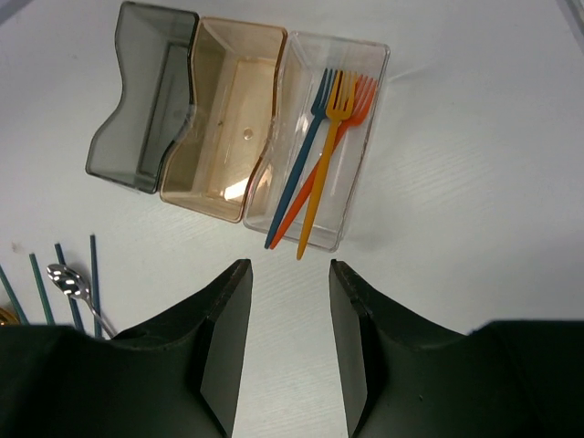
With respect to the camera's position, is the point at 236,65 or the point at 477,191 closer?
the point at 477,191

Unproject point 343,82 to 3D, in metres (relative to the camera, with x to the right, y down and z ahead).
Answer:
(0.050, -0.123, 0.326)

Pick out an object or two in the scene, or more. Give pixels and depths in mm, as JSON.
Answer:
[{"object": "grey bin", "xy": [137, 119], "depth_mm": 371}]

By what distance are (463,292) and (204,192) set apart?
10.29 inches

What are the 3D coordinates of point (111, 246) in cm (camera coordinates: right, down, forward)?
(-19.9, 3.3, 40.3)

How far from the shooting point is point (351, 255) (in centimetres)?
33.4

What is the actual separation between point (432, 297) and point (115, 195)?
1.130 feet

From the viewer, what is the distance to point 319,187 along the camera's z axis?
0.932ft

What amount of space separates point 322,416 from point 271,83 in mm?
328

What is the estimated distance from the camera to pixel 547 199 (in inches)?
11.48

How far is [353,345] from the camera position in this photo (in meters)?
0.087

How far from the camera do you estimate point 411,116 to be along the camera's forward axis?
0.318 m

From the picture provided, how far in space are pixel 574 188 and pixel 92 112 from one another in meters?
0.478

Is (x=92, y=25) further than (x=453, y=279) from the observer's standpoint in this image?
Yes

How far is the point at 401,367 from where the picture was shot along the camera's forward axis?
49 mm

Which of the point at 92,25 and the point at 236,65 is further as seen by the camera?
the point at 92,25

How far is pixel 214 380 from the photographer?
0.269ft

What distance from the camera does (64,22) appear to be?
41.1 centimetres
